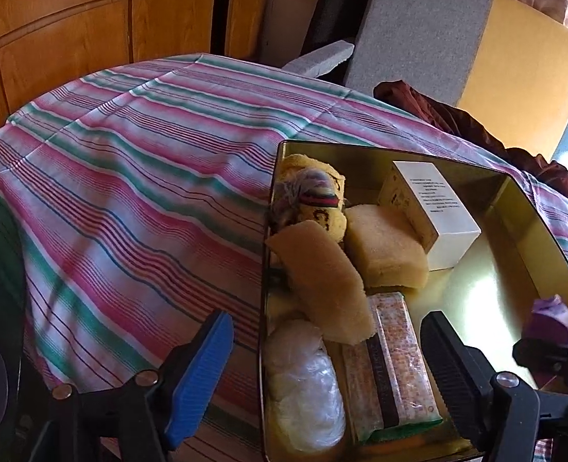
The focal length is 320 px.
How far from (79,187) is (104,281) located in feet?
0.491

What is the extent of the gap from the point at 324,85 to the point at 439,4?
63.0 centimetres

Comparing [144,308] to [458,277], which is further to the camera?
[458,277]

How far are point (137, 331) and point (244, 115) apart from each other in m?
0.340

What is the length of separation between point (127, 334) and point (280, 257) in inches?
5.03

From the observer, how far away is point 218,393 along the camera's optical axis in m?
0.183

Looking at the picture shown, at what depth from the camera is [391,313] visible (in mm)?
207

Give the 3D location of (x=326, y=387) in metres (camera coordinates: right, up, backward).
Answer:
(0.021, -0.085, -0.156)

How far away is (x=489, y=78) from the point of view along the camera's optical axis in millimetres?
747

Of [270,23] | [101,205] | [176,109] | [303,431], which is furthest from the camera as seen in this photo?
[270,23]

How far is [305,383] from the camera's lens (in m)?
0.156

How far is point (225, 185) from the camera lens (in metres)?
0.321

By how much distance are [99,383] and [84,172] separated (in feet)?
0.833

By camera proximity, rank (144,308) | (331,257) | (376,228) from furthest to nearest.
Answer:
(376,228)
(144,308)
(331,257)

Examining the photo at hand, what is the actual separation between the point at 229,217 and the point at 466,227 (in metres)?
0.212

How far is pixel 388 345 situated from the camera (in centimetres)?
18.8

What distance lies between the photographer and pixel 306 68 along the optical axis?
2.163 feet

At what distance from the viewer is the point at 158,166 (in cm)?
34.2

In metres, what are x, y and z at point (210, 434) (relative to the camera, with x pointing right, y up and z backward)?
(-0.049, -0.125, -0.163)

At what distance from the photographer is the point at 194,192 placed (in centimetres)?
31.3

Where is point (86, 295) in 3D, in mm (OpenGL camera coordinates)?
(-159, -50, -212)

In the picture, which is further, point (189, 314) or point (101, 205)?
point (101, 205)

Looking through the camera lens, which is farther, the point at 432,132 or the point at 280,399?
the point at 432,132
